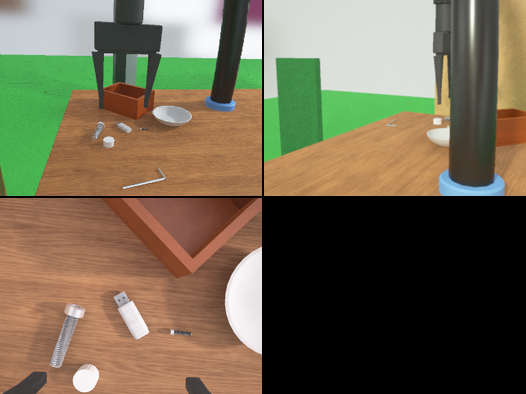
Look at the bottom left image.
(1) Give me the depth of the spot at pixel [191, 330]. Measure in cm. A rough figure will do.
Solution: Around 19 centimetres
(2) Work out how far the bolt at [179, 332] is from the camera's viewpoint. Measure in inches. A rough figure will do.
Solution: Around 7 inches
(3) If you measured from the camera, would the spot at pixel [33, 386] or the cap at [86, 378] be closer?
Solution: The spot at pixel [33, 386]
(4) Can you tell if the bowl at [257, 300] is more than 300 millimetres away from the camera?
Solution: No
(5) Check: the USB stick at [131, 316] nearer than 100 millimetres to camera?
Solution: No
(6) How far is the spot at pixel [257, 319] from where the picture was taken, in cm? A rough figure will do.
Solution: Around 18 centimetres
